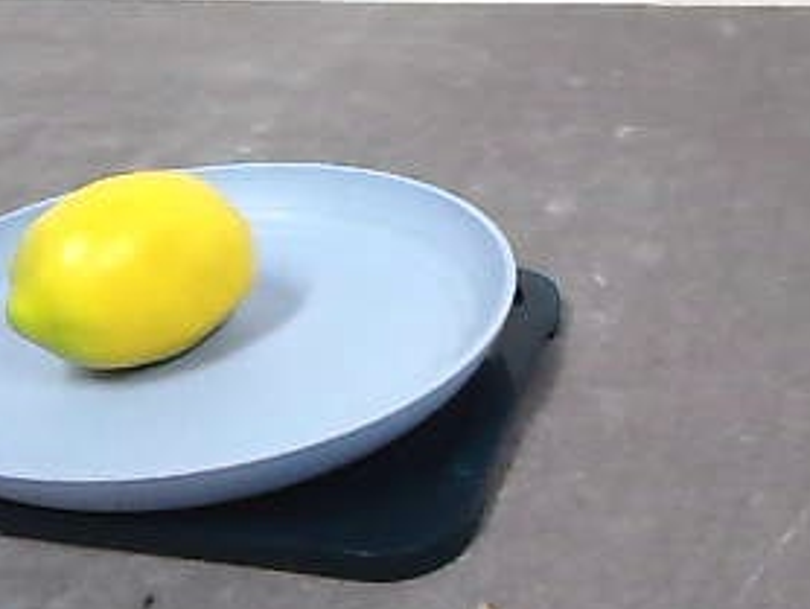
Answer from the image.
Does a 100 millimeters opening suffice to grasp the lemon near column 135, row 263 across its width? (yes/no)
Yes.

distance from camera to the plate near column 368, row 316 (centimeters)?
42.3

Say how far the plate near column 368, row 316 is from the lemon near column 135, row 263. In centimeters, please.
7.9

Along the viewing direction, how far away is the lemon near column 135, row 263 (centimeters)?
37.7

